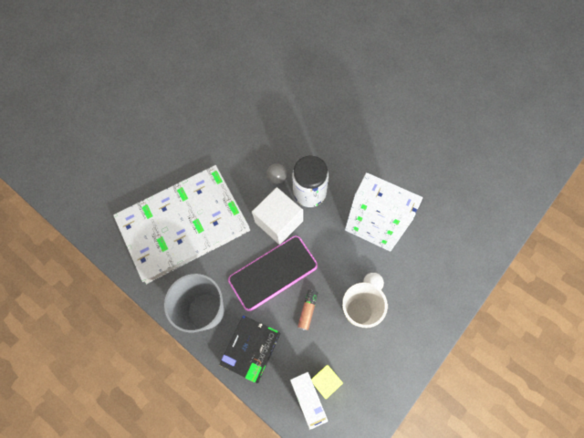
the jar @ (309, 181) z-depth - 0.73 meters.
the cup @ (364, 305) z-depth - 0.75 meters.
the battery @ (307, 309) z-depth - 0.74 meters.
the box @ (308, 401) z-depth - 0.63 meters.
point (233, 275) z-depth - 0.77 meters.
point (580, 171) z-depth - 1.60 meters.
depth of point (553, 3) - 0.96 meters.
